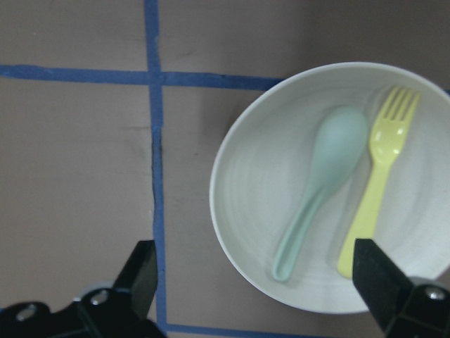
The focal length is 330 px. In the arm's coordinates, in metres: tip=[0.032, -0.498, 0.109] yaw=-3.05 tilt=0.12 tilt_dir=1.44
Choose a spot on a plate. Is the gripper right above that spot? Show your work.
Plate: at (263, 158)
Spot straight below the gripper: (251, 171)
Gap right in the image ≈ 0.009 m
Gap up in the image ≈ 0.010 m
Image right, in the arm's axes = (cos(yaw), sin(yaw)) = (cos(-3.05), sin(-3.05)) = (-0.996, -0.091)
Image up, in the arm's axes = (-sin(yaw), cos(yaw)) = (0.091, -0.996)
Move = gap right × image right + gap up × image up = 0.009 × (-0.996, -0.091) + 0.010 × (0.091, -0.996) = (-0.008, -0.011) m
Goal = tip + move = (0.032, -0.498) + (-0.008, -0.011) = (0.024, -0.509) m
Distance to move = √((-0.008)² + (-0.011)²) = 0.014 m
Lined up (within 0.02 m)? 0.014 < 0.02, so yes
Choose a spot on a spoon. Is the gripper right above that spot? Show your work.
Spoon: at (342, 133)
Spot straight below the gripper: (251, 171)
Gap right in the image ≈ 0.069 m
Gap up in the image ≈ 0.031 m
Image right, in the arm's axes = (cos(yaw), sin(yaw)) = (cos(-3.05), sin(-3.05)) = (-0.996, -0.091)
Image up, in the arm's axes = (-sin(yaw), cos(yaw)) = (0.091, -0.996)
Move = gap right × image right + gap up × image up = 0.069 × (-0.996, -0.091) + 0.031 × (0.091, -0.996) = (-0.066, -0.037) m
Goal = tip + move = (0.032, -0.498) + (-0.066, -0.037) = (-0.034, -0.535) m
Distance to move = √((-0.066)² + (-0.037)²) = 0.076 m
Lined up (within 0.02 m)? 0.076 ≥ 0.02, so no
